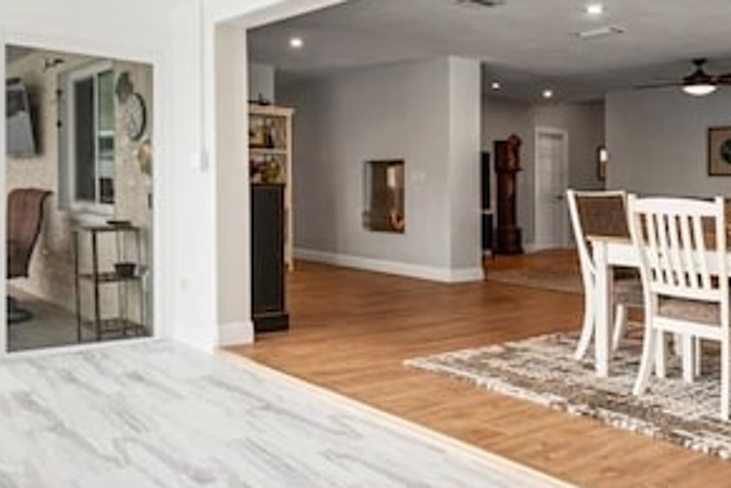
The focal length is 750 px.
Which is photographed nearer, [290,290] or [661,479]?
[661,479]

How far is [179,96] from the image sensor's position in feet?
17.5

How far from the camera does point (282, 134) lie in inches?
351

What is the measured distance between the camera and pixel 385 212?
9.17 m

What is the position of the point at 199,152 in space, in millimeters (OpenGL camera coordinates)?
(-1173, 654, -5131)

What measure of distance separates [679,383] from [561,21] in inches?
125

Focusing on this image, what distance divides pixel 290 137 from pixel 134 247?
405 centimetres

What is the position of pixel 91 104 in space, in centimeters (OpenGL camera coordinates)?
(-198, 101, -515)

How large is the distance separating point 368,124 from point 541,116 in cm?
437

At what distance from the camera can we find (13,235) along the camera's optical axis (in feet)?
15.8

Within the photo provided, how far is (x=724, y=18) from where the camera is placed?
6171mm

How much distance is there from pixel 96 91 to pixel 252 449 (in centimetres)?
302

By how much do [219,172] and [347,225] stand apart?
4.64m

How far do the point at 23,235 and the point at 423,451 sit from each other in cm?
305

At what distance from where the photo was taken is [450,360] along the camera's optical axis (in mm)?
4844

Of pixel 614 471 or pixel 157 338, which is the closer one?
pixel 614 471

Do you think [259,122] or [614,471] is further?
[259,122]

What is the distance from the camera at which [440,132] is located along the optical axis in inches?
328

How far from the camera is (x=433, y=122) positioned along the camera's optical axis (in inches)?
331

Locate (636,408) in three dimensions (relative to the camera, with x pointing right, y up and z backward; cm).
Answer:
(131, -78, -392)

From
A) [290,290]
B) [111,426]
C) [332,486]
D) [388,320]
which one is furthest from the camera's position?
[290,290]

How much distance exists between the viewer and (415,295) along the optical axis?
7.43 m

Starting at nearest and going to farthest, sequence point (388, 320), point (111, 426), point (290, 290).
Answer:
point (111, 426) → point (388, 320) → point (290, 290)
